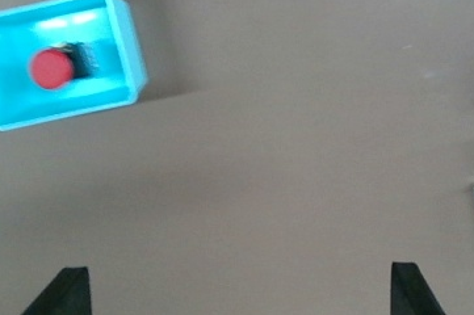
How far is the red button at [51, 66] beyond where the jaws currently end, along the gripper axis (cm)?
Around 31 cm
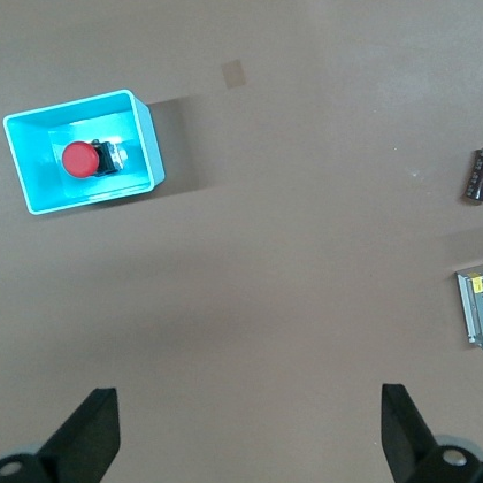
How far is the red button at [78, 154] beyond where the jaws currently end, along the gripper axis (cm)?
Around 31 cm
